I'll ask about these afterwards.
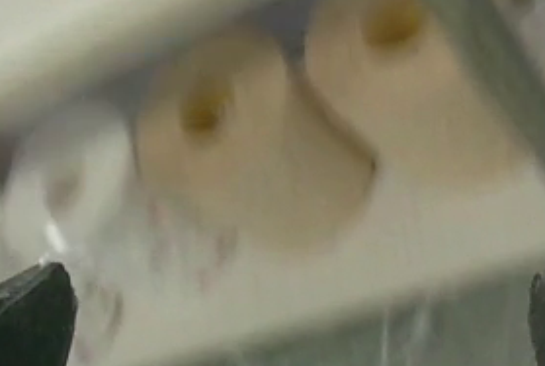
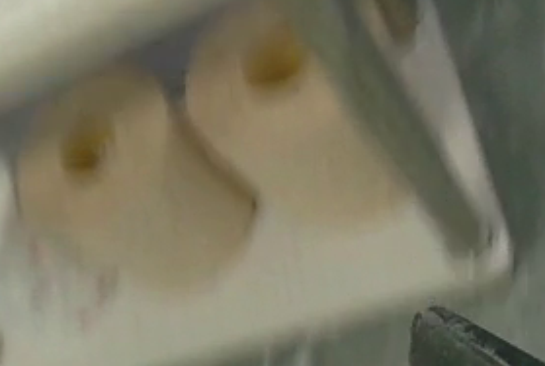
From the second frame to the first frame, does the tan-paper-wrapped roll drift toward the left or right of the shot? right
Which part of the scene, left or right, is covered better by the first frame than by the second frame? left
